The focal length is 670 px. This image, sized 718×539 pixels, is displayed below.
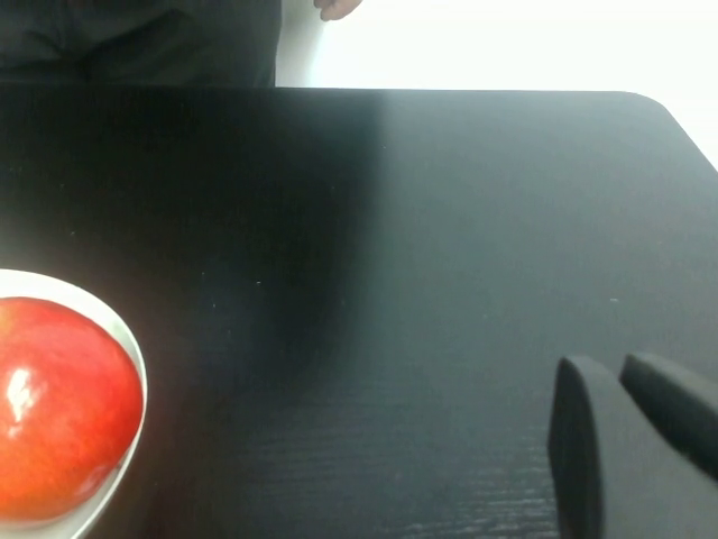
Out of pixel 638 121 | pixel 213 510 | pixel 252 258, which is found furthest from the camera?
pixel 638 121

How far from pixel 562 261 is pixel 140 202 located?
0.219 metres

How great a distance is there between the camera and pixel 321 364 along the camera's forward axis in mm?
280

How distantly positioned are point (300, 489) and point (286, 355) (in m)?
0.062

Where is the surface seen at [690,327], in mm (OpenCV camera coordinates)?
(157, 23, 314)

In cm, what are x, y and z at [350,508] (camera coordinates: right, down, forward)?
(0.0, 8.0, 23.4)

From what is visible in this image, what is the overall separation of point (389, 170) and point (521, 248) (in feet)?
0.306

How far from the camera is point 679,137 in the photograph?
45.0cm

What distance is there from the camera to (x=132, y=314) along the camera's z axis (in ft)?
0.961

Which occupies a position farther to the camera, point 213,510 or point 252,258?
point 252,258

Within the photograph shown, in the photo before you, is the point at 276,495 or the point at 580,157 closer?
the point at 276,495

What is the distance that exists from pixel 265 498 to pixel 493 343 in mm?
121

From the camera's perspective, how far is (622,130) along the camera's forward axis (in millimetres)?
450

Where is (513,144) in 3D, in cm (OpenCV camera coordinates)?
(10.3, -8.4, 42.6)

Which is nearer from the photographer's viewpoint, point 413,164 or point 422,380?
point 422,380

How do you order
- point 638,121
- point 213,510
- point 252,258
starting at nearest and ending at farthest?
point 213,510
point 252,258
point 638,121

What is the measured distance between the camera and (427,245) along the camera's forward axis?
0.345 metres

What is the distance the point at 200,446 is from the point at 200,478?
13 millimetres

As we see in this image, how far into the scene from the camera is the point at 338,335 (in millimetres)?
294

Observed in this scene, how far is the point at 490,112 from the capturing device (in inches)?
17.96

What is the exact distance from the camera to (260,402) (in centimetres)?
26.4

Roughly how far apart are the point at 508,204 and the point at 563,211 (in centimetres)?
3.0

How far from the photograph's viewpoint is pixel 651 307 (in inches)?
12.70
